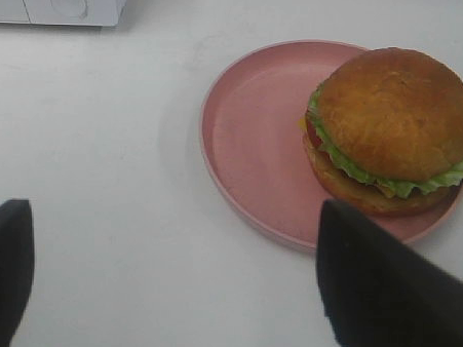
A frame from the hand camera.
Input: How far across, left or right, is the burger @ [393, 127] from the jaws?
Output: Right: 14.2 cm
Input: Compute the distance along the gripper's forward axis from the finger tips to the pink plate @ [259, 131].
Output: 29.8 cm
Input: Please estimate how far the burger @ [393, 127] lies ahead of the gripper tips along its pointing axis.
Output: 19.7 cm
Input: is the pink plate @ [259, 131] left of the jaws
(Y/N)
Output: N
